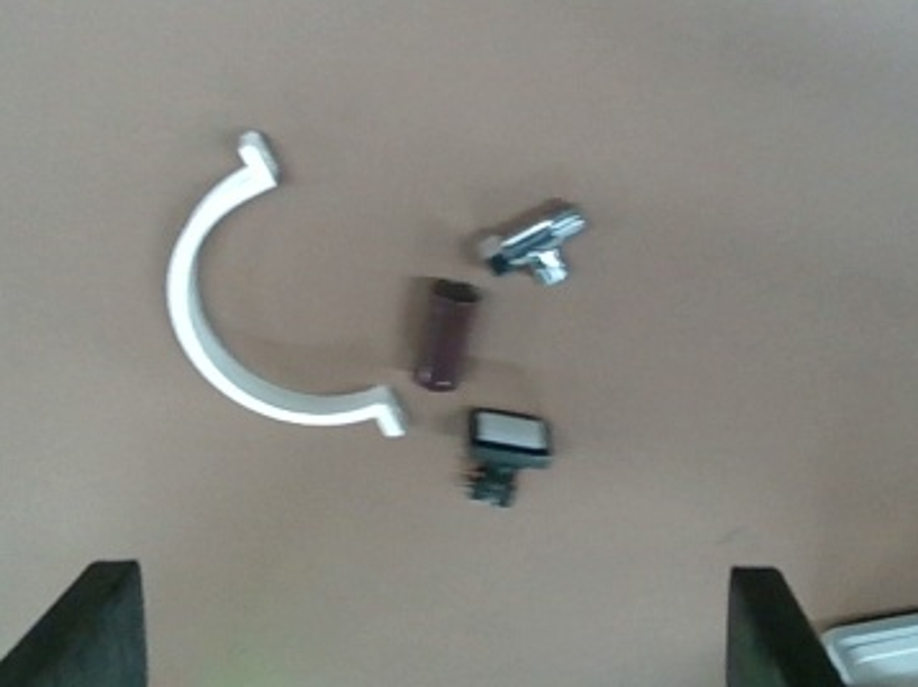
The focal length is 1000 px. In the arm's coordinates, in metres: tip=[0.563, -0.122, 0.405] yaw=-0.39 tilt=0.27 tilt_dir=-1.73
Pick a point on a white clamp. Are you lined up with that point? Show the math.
White clamp: at (219, 365)
Where the gripper would land: (428, 105)
Offset right in the image ≈ -0.131 m
Offset up in the image ≈ -0.148 m
Image right, in the arm's axes = (cos(yaw), sin(yaw)) = (cos(-0.39), sin(-0.39)) = (0.925, -0.380)
Image up, in the arm's axes = (-sin(yaw), cos(yaw)) = (0.380, 0.925)
Move = offset right · image right + offset up · image up = -0.131 · (0.925, -0.380) + (-0.148) · (0.380, 0.925) = (-0.177, -0.087) m
Target = tip + move = (0.563, -0.122) + (-0.177, -0.087) = (0.386, -0.209) m
Distance to move = √((-0.177)² + (-0.087)²) = 0.197 m
Lined up (within 0.02 m)? 0.197 ≥ 0.02, so no
